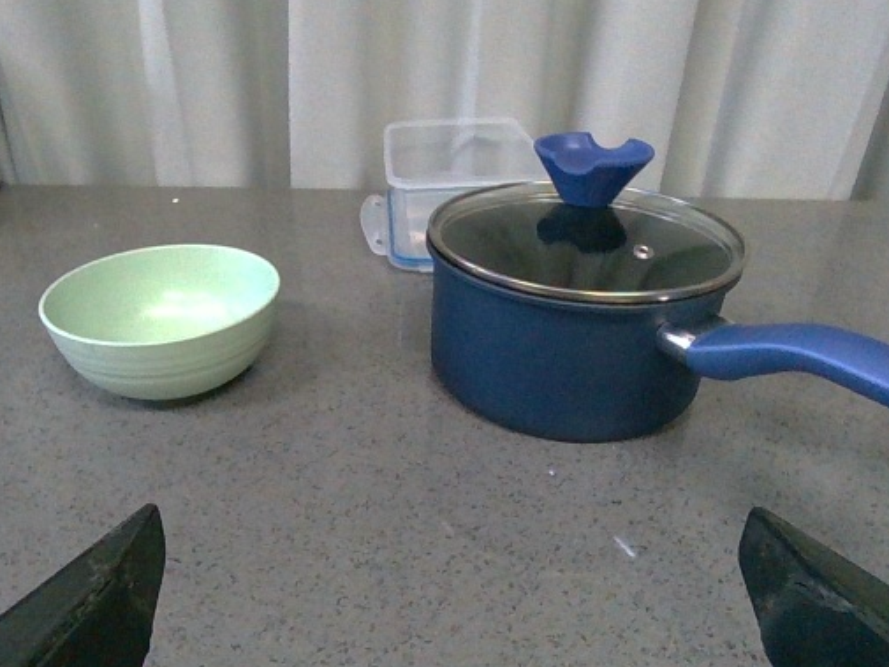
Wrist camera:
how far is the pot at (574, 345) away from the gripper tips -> The straight-line distance between the gripper tips and the pot is 25.4 cm.
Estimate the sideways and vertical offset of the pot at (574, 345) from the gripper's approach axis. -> In the tool frame, pointing the fingers straight at the pot at (574, 345) calls for a shift of 8.4 cm right and 9.0 cm down.
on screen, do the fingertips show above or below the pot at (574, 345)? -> In the image, the fingertips are below the pot at (574, 345).
